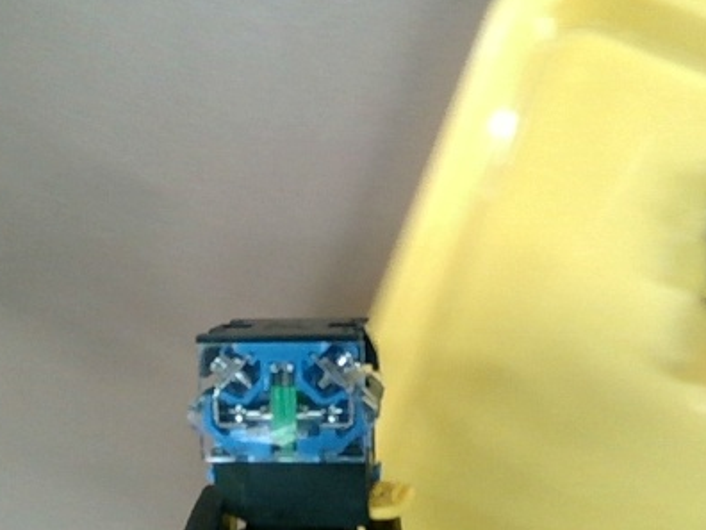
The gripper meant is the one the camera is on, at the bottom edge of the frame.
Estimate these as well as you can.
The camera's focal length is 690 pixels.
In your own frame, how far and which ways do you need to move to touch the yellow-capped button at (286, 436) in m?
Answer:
left 0.001, then up 0.034, then back 0.031
